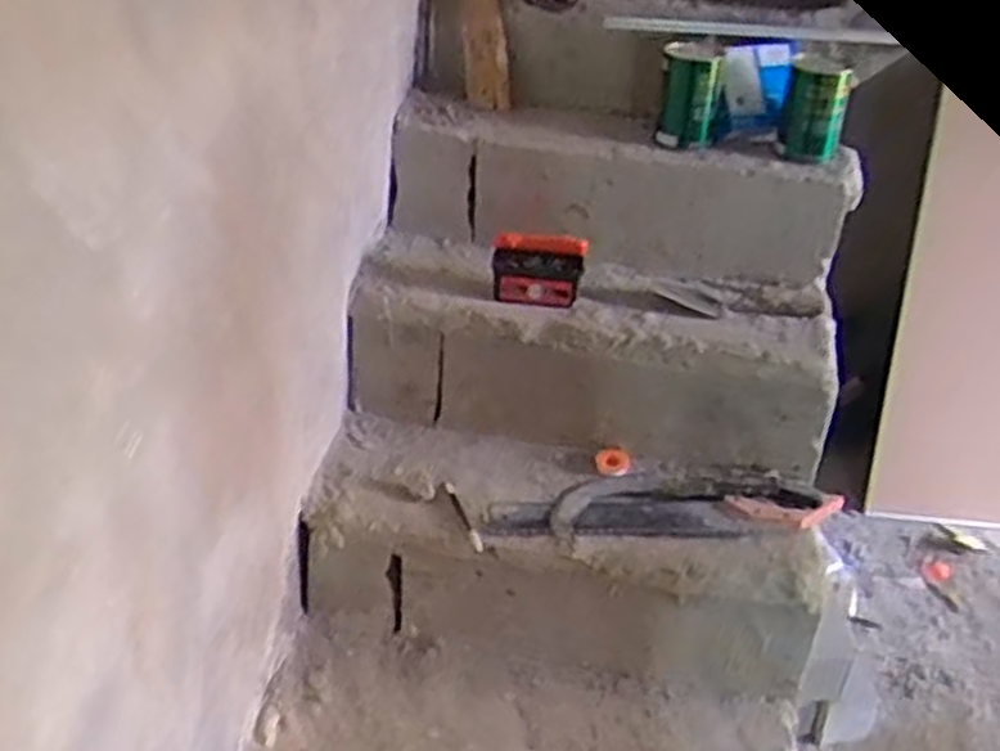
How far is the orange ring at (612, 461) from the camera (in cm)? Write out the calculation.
Opposite edges: (594, 461), (632, 461)
Physical span ≈ 6.1 cm
Span in the image = 632 − 594 = 38 px
Focal length ≈ 980 px
Distance = focal length × physical span ÷ span in the image = 980 × 6.1 ÷ 38 = 157.3 cm
